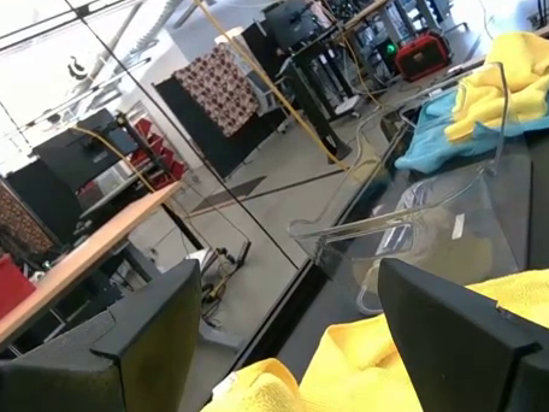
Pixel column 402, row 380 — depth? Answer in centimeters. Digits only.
24.9
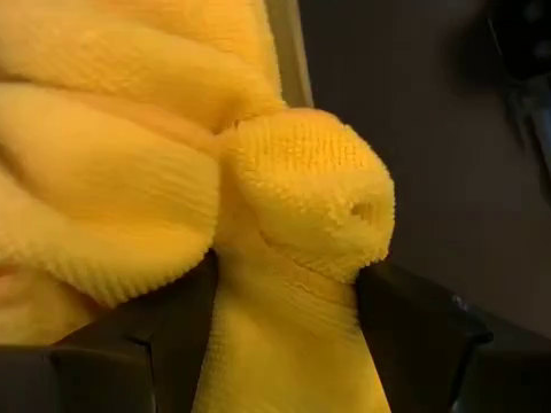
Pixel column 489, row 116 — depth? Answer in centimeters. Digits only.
20.6
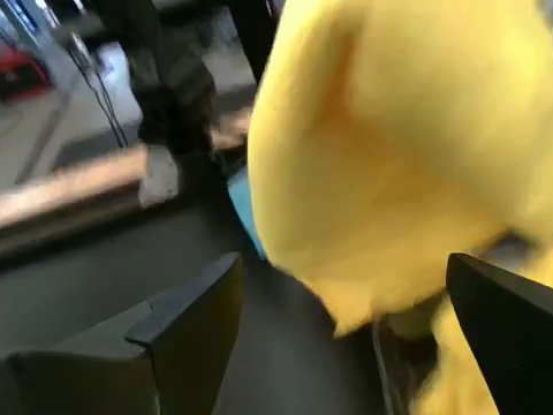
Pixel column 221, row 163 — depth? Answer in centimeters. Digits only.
49.8
